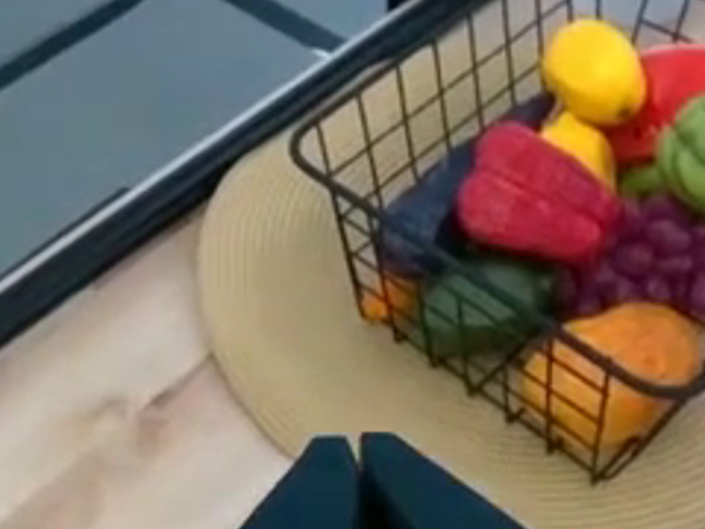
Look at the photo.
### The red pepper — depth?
By my estimate, the red pepper is 460 mm from the camera.

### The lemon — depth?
By my estimate, the lemon is 526 mm from the camera.

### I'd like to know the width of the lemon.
The lemon is roughly 63 mm across.

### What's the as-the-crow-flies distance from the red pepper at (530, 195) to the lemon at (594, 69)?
The distance separating the red pepper and the lemon is roughly 116 mm.

